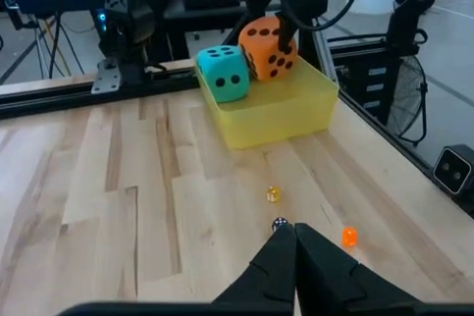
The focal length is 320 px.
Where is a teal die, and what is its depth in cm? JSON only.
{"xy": [222, 65], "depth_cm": 54.4}
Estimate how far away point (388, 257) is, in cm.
31.9
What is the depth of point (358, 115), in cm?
54.4
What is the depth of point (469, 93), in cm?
248.2
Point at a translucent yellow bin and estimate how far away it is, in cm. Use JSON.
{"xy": [284, 111], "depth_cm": 45.7}
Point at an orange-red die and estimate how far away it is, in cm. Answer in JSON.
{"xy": [270, 63], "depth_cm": 55.7}
